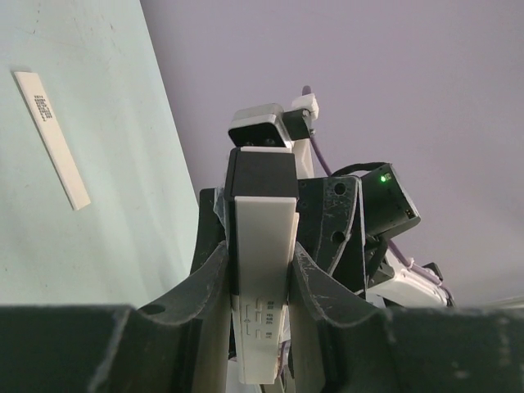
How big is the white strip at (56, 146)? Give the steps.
Actual size ≈ 15.0 cm
Endpoints: (25, 72), (82, 206)
Apparent size = sqrt((82 - 25)^2 + (206 - 72)^2) = 146 px
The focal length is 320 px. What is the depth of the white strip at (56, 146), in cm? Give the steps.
Depth = focal length * actual size / apparent size = 320 * 15.0 / 146 = 32.9 cm
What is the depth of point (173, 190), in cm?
63.3
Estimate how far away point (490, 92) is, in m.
0.719
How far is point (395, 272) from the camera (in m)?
0.392
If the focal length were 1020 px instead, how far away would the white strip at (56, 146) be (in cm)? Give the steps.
Depth = focal length * actual size / apparent size = 1020 * 15.0 / 146 = 104.8 cm
